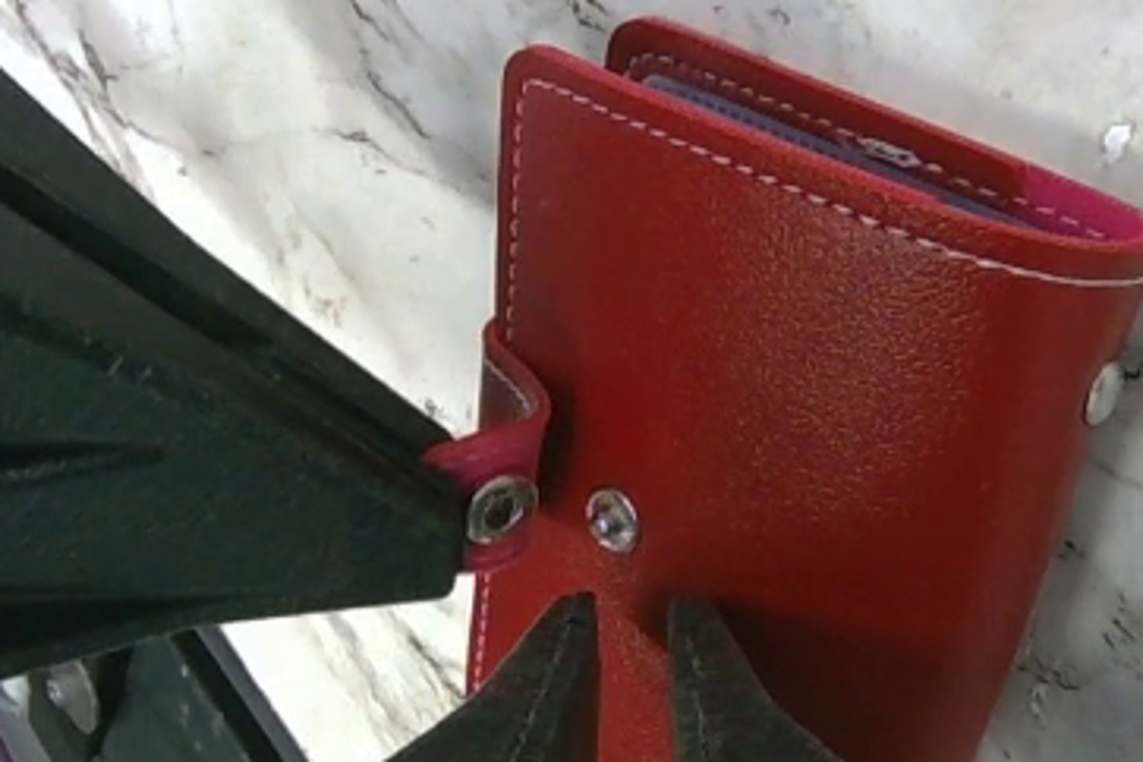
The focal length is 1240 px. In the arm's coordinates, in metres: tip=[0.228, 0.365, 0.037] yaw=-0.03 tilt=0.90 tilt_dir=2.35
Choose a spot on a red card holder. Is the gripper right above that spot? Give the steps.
Red card holder: at (804, 344)
Spot straight below the gripper: (662, 614)
Error right in the image ~ 0.022 m
Error up in the image ~ 0.037 m
Image right, in the arm's axes = (cos(yaw), sin(yaw)) = (cos(-0.03), sin(-0.03)) = (1.000, -0.030)
Image up, in the arm's axes = (-sin(yaw), cos(yaw)) = (0.030, 1.000)
Move = error right * image right + error up * image up = 0.022 * (1.000, -0.030) + 0.037 * (0.030, 1.000) = (0.023, 0.036) m
New position = tip + move = (0.228, 0.365) + (0.023, 0.036) = (0.251, 0.401) m
Length of the move = sqrt(0.023**2 + 0.036**2) = 0.043 m
Lined up (within 0.02 m)? 0.043 >= 0.02, so no
